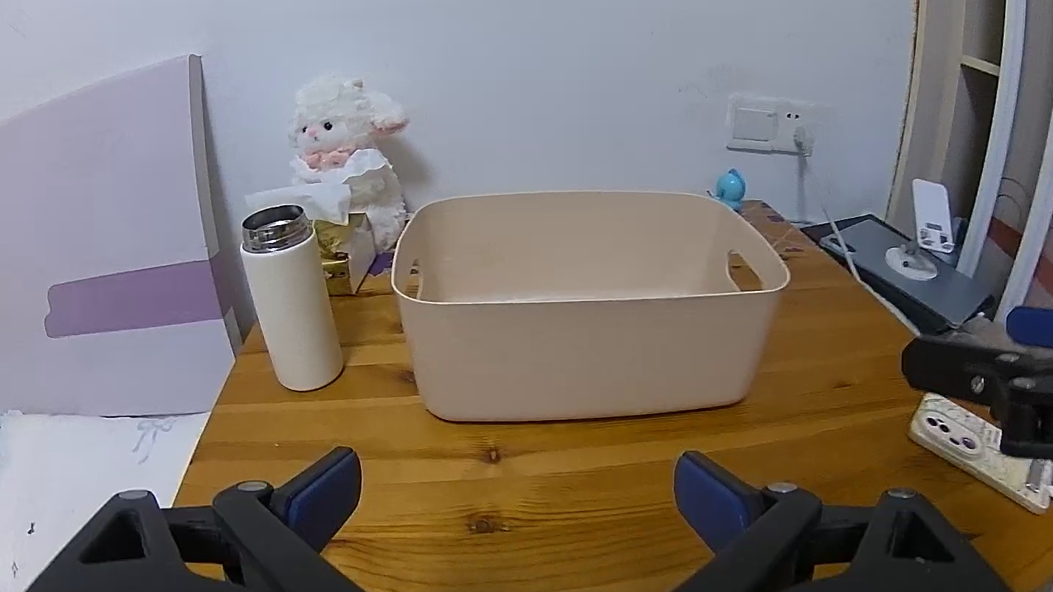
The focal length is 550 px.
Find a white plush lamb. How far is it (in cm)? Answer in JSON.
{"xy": [340, 117], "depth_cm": 61.0}
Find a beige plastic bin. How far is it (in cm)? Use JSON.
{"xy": [549, 304], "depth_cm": 34.3}
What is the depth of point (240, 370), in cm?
48.0
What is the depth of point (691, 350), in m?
0.37
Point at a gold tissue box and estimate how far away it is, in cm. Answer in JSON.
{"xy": [348, 247], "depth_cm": 58.0}
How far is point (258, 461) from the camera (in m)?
0.38
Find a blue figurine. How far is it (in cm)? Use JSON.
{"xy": [730, 187], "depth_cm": 75.1}
